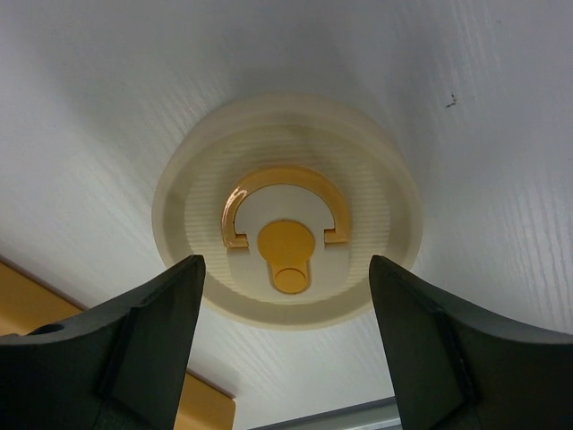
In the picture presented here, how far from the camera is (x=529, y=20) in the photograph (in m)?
0.119

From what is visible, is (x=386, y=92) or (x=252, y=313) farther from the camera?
(x=252, y=313)

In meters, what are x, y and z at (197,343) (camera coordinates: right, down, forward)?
(-0.058, 0.078, 0.220)

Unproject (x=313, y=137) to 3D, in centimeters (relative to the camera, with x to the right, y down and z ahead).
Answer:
(0.9, -3.0, 13.2)

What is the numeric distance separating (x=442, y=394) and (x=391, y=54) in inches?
4.34

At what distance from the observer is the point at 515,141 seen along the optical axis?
0.465 ft

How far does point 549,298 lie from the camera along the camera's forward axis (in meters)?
0.188

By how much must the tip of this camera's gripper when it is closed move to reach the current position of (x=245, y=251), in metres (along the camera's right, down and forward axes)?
(-0.018, -0.005, 0.009)

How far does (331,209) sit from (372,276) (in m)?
0.034

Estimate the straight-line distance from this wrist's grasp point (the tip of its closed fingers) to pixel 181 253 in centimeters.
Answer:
5.0

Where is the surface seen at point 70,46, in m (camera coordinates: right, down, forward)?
(-0.081, -0.064, 0.128)

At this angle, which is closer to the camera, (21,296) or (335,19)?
(335,19)

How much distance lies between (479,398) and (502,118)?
113 millimetres

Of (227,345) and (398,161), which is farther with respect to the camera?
(227,345)

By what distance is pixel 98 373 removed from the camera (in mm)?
69

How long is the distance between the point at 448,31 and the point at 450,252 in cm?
10.0

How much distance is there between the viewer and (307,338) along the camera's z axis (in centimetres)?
21.3

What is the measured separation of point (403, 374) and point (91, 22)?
0.525 feet

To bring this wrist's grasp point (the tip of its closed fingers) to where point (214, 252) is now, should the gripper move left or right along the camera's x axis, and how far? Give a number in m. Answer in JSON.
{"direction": "left", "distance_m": 0.033}

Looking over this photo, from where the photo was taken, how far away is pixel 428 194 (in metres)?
0.156

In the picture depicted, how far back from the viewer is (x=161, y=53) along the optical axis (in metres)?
0.128

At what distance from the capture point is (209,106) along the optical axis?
0.455 ft

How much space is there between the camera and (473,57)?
12.6 cm

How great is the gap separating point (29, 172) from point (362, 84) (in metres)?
0.151

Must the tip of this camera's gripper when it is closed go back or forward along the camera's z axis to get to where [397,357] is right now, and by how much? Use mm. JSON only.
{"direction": "back", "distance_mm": 34}

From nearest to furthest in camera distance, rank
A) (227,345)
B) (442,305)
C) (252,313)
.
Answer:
1. (442,305)
2. (252,313)
3. (227,345)

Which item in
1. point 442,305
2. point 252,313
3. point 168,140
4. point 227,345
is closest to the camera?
point 442,305
